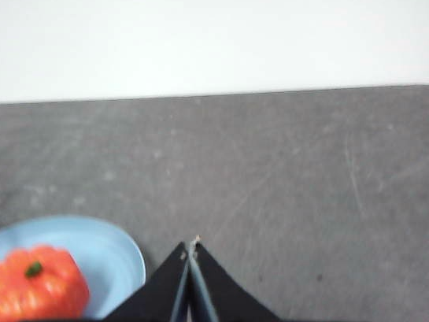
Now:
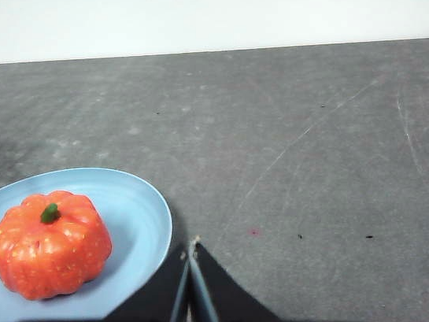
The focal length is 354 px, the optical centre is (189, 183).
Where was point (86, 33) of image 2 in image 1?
[62, 77]
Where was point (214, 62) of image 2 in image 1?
[184, 107]
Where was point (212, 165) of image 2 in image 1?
[182, 211]
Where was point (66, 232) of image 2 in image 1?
[48, 286]
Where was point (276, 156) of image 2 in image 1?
[240, 201]
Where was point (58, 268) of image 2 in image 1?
hidden
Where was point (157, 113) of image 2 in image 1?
[131, 159]
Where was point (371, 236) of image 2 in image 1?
[320, 279]
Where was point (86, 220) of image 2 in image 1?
[67, 273]
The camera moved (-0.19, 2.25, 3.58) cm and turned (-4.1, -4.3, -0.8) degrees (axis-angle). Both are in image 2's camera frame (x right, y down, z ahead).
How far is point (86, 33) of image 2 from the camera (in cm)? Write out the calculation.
Match in image 1: (62, 77)
Lens distortion: small
Corrected for the turn = (62, 77) rotated by (4.1, 4.3, 0.8) degrees = (90, 50)
Disparity in y = 50 − 33 = 17 px
Pixels from centre = 50 − 183 = -133 px
Depth = (focal length × move down − pixels from centre × move ahead) / disparity = (354 × 2.25 − (-133) × 3.58) / 17 = (796.5 − (-476.14)) / 17 = 1272.64 / 17 = 74.9 cm
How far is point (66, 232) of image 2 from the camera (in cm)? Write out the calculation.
Match in image 1: (48, 286)
Lens distortion: small
Corrected for the turn = (48, 286) rotated by (4.1, 4.3, 0.8) degrees = (79, 255)
Disparity in y = 255 − 232 = 23 px
Pixels from centre = 255 − 183 = 72 px
Depth = (focal length × move down − pixels from centre × move ahead) / disparity = (354 × 2.25 − 72 × 3.58) / 23 = (796.5 − 257.76) / 23 = 538.74 / 23 = 23.4 cm
